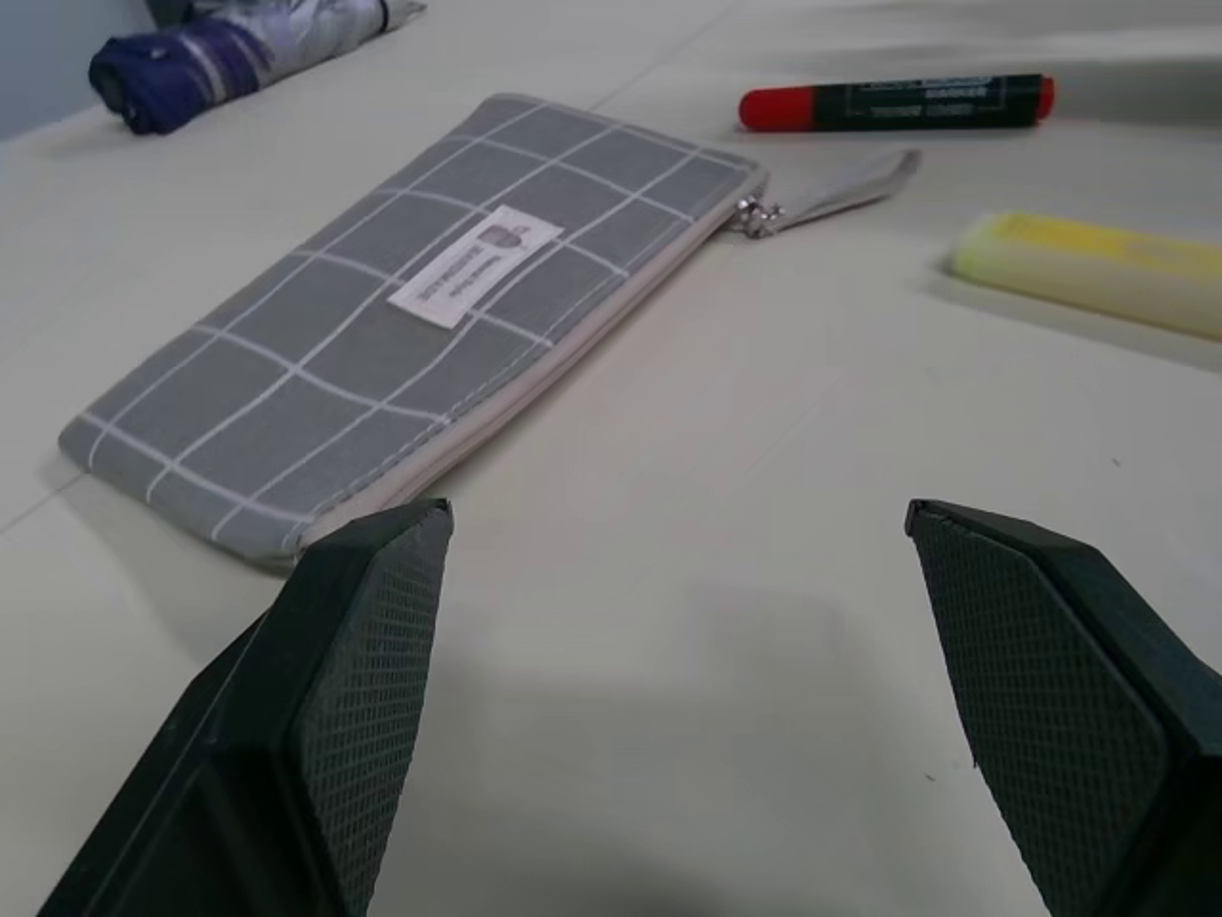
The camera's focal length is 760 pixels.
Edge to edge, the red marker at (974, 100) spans 2 centimetres.
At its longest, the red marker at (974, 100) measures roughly 12 centimetres.
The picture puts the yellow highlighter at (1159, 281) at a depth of 20 centimetres.
